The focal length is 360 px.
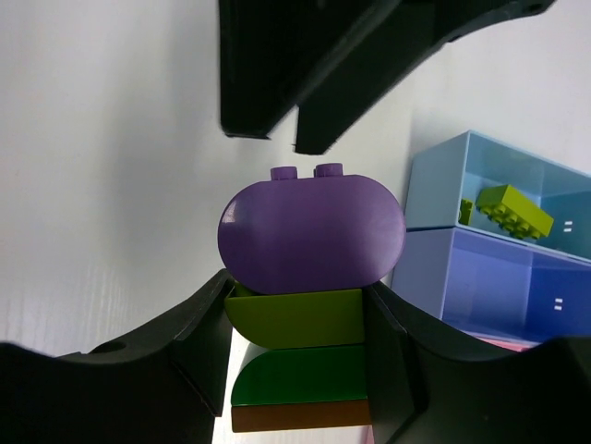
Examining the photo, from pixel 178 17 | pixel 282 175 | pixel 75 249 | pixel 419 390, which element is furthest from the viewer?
pixel 178 17

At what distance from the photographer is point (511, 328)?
35.8 cm

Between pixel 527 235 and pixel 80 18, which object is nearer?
pixel 80 18

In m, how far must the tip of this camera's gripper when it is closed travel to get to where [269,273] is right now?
0.03

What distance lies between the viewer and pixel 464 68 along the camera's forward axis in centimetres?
36.1

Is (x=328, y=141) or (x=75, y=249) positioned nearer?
(x=328, y=141)

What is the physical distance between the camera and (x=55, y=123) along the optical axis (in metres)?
0.25

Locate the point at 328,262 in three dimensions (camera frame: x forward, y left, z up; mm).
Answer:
(121, -9, -12)

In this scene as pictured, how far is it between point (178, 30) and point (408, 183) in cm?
23.0

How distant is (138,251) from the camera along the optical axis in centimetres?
26.2

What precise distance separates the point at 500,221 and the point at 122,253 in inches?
13.01

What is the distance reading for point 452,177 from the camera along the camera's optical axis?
27.4 cm

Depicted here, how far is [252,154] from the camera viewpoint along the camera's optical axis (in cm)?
29.1

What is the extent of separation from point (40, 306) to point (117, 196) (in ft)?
0.29

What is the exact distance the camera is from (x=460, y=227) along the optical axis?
261 millimetres

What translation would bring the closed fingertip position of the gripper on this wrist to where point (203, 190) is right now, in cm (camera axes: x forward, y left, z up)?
(12.9, 7.3, 4.9)

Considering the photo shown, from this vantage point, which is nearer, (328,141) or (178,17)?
(328,141)

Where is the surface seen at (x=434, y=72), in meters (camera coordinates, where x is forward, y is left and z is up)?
(0.349, -0.128, 0.149)

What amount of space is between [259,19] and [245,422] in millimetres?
122

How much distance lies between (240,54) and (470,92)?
0.34 metres

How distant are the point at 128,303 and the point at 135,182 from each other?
8.7 cm

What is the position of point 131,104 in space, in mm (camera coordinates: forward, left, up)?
(266, 126, 90)

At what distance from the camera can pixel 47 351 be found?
24.1cm

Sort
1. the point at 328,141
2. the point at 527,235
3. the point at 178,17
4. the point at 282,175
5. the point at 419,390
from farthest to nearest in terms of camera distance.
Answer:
1. the point at 527,235
2. the point at 178,17
3. the point at 328,141
4. the point at 282,175
5. the point at 419,390

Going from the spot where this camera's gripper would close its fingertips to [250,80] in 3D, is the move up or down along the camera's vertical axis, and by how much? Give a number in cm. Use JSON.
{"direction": "up", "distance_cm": 5.7}

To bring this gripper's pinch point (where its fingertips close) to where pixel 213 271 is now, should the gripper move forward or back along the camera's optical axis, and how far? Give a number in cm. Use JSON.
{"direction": "forward", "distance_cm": 12.8}

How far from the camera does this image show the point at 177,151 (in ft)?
0.90
